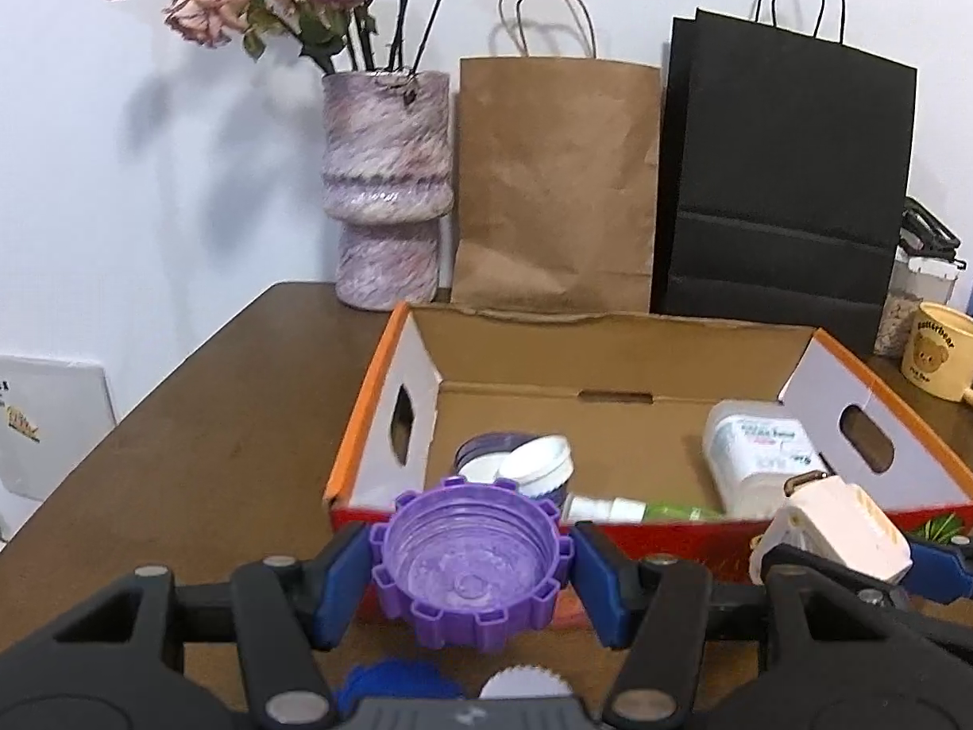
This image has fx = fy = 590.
measured distance the cardboard box @ (630,388) to the brown paper bag @ (559,137): 27.8 centimeters.
breadth of the purple ridged cap @ (471,560): 4.7 centimeters.
the cardboard box @ (630,388) distance from lens: 45.9 centimeters.
